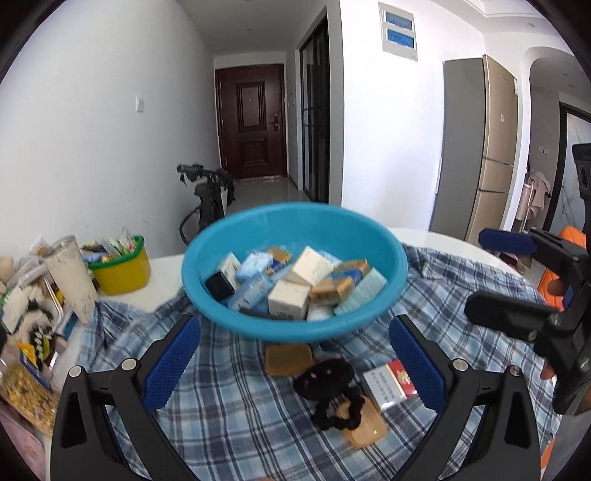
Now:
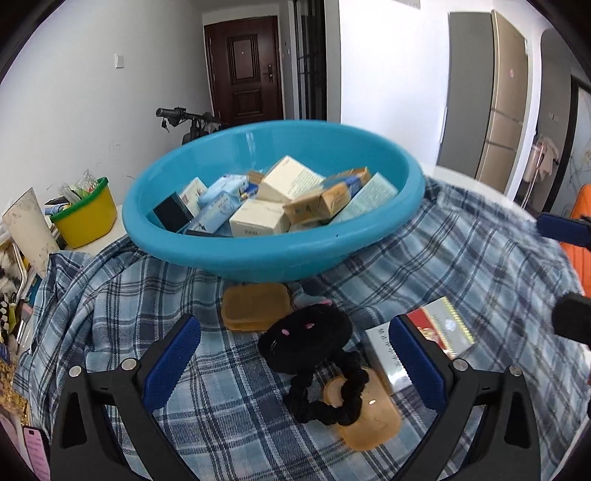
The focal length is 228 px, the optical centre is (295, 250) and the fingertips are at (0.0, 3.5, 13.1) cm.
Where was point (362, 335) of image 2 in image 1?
[361, 377]
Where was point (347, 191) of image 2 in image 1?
[352, 283]
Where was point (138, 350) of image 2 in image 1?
[199, 390]
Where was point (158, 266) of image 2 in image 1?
[209, 327]
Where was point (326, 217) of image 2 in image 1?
[338, 301]
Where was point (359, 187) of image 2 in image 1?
[361, 277]
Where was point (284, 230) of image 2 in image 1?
[307, 306]
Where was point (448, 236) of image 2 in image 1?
[428, 302]
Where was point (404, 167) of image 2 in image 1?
[394, 256]
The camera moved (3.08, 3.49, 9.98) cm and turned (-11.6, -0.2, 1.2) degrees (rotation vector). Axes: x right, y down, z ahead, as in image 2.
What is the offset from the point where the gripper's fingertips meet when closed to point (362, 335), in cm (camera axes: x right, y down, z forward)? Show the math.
Same point in image 1: (361, 377)
Lens distortion: too large to triangulate
Depth ≈ 16.6 cm
Right of the camera ≈ 5.3 cm
Down from the camera ≈ 6.8 cm
From the fingertips = (right, down, depth) − fingertips = (5.3, 6.8, 16.6) − (0.0, 3.5, 13.1) = (5.3, 3.3, 3.5) cm
Between the fingers? no
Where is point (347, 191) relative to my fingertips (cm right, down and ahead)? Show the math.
Same point in image 1: (352, 283)
Lens distortion: too large to triangulate
Depth ≈ 19.3 cm
Right of the camera ≈ 4.6 cm
Down from the camera ≈ -5.1 cm
From the fingertips = (right, down, depth) − fingertips = (4.6, -5.1, 19.3) − (0.0, 3.5, 13.1) = (4.6, -8.6, 6.2) cm
Between the fingers? no
